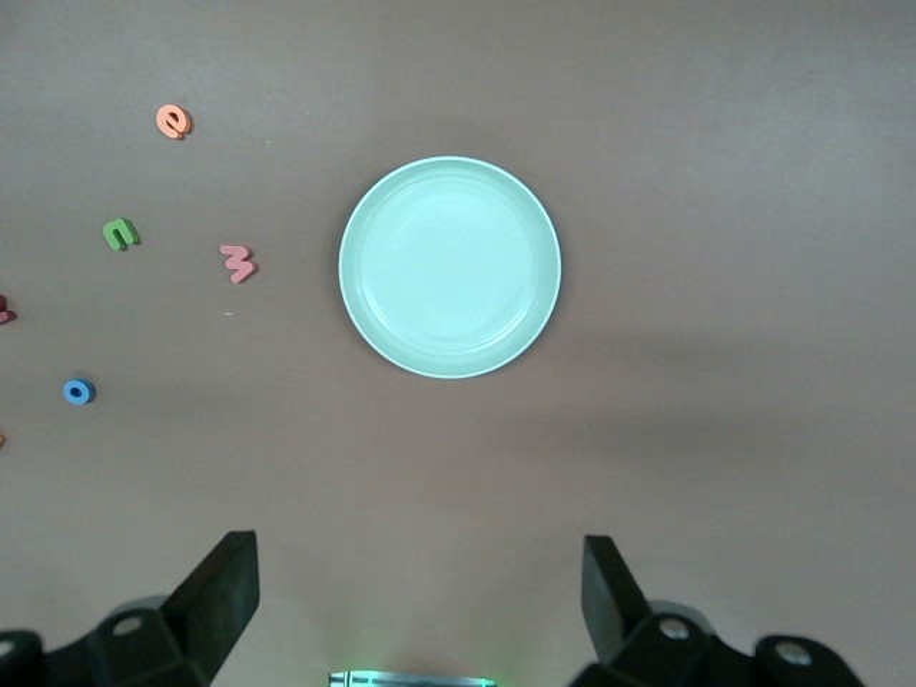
Estimate how far from the lens the blue plate at 450,249 is. Answer in inches.
Relative to the camera, the blue plate at 450,249 sits at a depth of 20.0 in.
Planning a pinch grasp on the blue plate at 450,249: how wide is it (inches)?
The span of the blue plate at 450,249 from edge to edge is 7.7 in.
